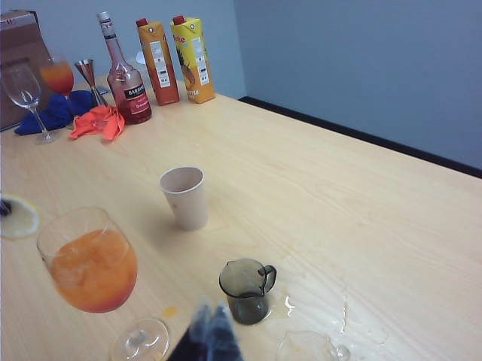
### Advance the TCP 0.08 metres along its approach direction: would it remain short of the lemon slice?
Yep

### Horizontal alignment with the lemon slice requires moving which way, left or right?
Left

